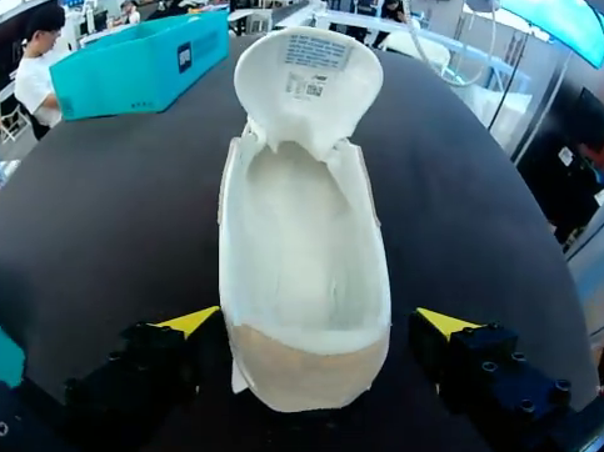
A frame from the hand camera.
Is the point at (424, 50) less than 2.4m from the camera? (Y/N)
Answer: Y.
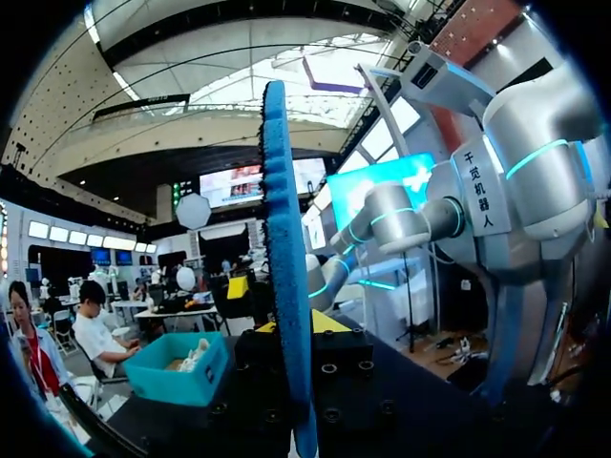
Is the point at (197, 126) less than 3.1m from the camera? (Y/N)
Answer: N.
